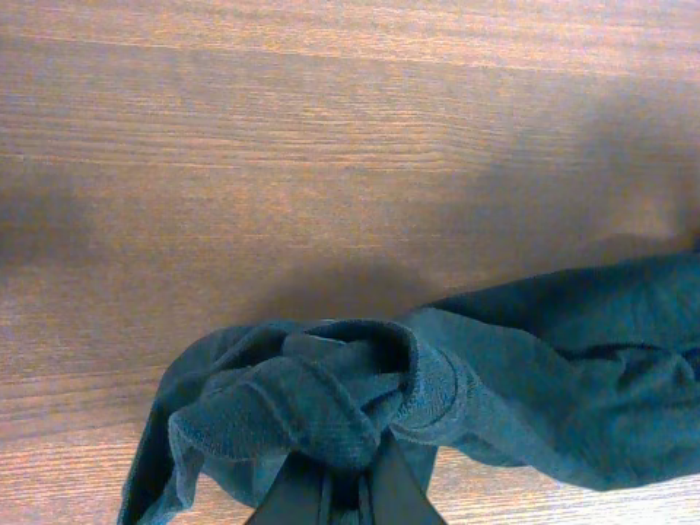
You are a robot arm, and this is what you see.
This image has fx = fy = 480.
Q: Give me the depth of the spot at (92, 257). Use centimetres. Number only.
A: 29.2
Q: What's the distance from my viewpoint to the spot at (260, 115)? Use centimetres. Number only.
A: 35.2
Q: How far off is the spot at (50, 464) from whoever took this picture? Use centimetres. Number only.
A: 24.7
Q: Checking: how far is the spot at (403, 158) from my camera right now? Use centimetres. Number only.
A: 36.0
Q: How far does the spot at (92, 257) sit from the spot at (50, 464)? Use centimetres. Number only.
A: 11.8
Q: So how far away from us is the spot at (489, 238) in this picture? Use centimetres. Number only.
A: 34.6
